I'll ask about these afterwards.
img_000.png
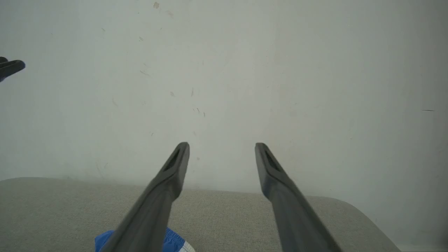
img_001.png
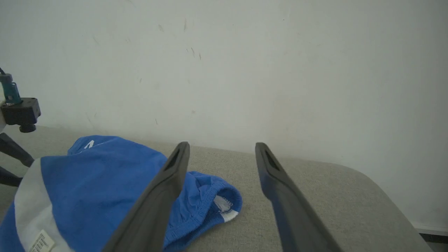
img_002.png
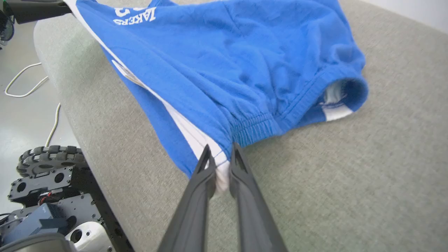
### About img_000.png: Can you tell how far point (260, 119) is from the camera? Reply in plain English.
Close to 51.1 cm.

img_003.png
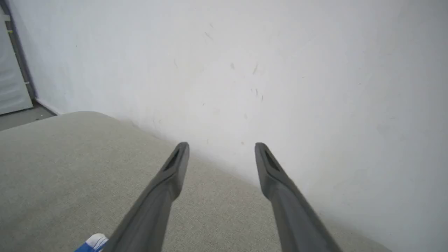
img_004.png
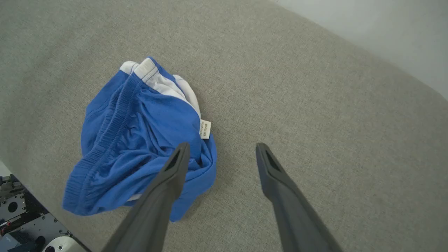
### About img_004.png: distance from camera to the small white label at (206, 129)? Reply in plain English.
Around 20.0 cm.

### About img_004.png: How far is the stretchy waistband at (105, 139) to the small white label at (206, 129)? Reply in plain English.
Looks like 10.7 cm.

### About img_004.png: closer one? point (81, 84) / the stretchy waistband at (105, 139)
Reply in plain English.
It's the stretchy waistband at (105, 139).

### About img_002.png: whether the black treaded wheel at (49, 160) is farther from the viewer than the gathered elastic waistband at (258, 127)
Yes

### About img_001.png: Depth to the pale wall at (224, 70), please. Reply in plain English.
I'd estimate 42.6 cm.

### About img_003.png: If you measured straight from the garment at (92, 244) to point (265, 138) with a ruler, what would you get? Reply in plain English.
Just about 40.9 cm.

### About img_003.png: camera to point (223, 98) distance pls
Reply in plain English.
The camera is 48.5 cm from point (223, 98).

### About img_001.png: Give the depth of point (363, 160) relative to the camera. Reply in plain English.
Its depth is about 47.5 cm.

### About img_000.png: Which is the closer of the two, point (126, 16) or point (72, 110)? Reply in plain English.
Should be point (126, 16).

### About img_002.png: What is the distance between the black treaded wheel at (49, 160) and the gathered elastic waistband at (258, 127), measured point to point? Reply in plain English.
About 50.1 cm.

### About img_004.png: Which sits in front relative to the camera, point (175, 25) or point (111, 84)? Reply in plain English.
Point (111, 84) is closer to the camera.

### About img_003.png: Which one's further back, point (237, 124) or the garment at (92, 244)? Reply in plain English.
Probably point (237, 124).

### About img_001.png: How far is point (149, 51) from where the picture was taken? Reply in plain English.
About 43.2 cm.

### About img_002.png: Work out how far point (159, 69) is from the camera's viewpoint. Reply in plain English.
Depth: 14.6 cm.

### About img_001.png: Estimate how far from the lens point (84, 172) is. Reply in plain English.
About 24.8 cm.

